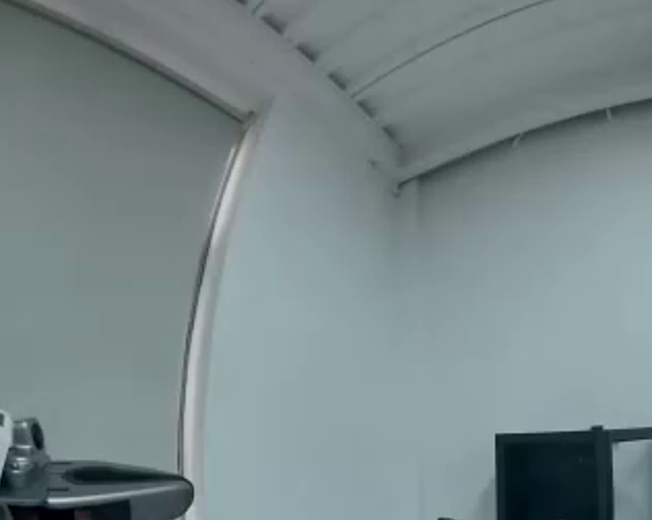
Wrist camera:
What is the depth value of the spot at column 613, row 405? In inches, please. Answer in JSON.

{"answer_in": 32.3}

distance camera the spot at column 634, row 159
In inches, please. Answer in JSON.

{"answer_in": 46.3}

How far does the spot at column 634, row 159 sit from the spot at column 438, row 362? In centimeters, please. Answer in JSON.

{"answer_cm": 158.2}

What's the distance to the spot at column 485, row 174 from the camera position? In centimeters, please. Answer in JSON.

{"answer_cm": 186.8}

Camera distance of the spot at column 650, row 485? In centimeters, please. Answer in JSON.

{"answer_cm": 51.8}

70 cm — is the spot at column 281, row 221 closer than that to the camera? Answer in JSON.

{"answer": false}

